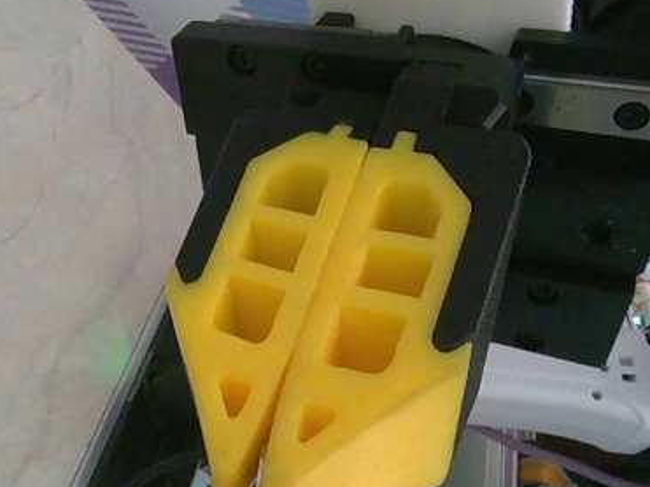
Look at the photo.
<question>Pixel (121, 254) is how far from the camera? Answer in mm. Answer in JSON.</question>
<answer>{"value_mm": 502}</answer>
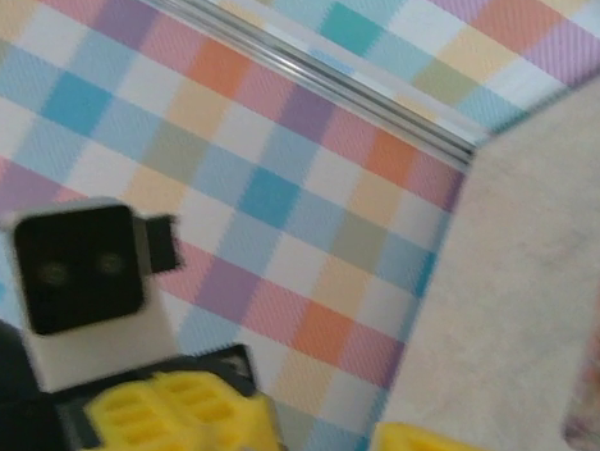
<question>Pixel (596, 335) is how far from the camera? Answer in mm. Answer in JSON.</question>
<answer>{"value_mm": 347}</answer>
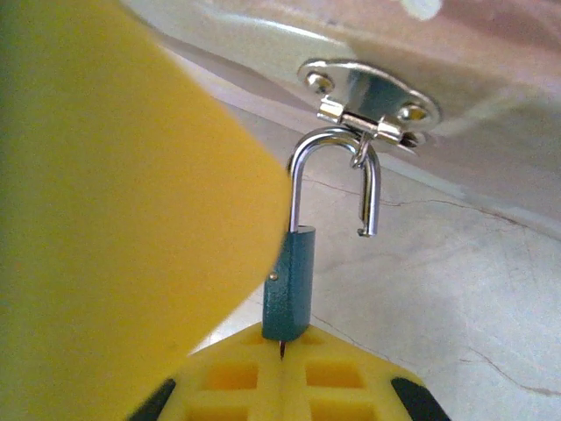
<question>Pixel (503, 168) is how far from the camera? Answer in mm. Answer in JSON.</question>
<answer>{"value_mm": 68}</answer>
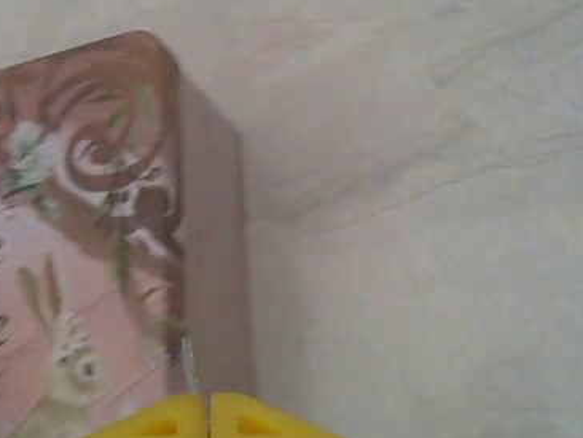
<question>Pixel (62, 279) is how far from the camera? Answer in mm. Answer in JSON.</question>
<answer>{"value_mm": 203}</answer>
